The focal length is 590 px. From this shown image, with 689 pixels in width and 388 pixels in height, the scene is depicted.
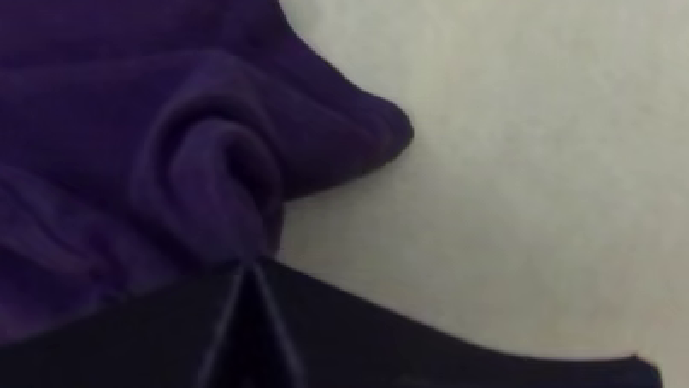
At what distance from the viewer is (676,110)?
0.237 m

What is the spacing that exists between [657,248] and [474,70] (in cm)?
11.7

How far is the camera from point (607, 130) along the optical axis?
0.756ft

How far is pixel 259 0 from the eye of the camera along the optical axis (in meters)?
0.197

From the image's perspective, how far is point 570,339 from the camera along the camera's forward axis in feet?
0.749

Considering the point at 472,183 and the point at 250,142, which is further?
the point at 472,183

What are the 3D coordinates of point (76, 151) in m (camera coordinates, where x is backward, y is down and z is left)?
(-0.189, -0.014, 0.093)

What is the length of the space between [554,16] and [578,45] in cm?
1.6

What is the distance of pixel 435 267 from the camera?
0.218 m

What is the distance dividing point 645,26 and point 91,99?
23.4 centimetres

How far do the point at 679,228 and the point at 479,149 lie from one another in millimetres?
109

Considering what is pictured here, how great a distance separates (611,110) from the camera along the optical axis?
0.231 meters

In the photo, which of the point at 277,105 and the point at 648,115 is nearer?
the point at 277,105

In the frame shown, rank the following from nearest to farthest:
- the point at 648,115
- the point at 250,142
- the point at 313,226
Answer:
the point at 250,142 < the point at 313,226 < the point at 648,115

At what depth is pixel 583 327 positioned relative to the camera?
22.9 centimetres

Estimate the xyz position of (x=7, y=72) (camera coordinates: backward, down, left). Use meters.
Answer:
(-0.185, -0.042, 0.121)

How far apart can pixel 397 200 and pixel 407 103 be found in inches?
1.42

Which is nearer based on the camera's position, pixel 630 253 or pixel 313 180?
pixel 313 180

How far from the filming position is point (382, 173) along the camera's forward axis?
21.5 centimetres

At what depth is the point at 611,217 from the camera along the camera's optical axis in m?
0.231

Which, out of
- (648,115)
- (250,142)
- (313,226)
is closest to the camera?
(250,142)

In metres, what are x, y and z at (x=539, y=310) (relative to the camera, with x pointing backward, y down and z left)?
(-0.226, 0.048, -0.079)

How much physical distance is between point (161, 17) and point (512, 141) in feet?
0.458
